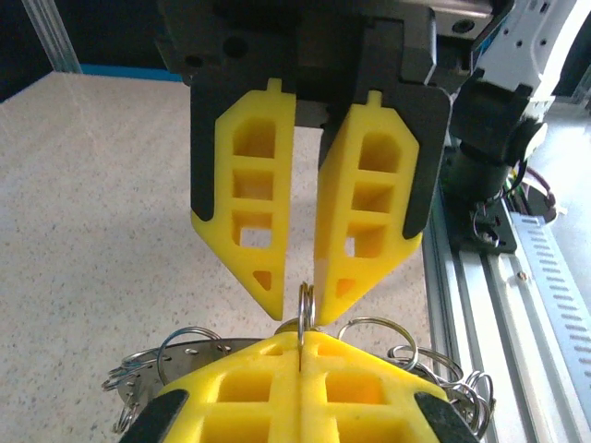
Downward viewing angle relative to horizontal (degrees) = 45 degrees
